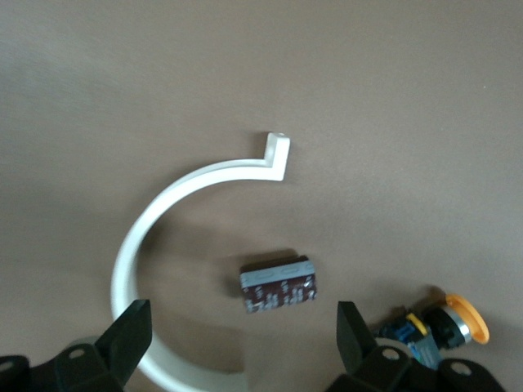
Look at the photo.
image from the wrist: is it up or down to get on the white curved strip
Shift down.
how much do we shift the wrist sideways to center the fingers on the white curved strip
Maybe 4.9 cm left.
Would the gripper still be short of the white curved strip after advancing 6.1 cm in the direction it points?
Nope
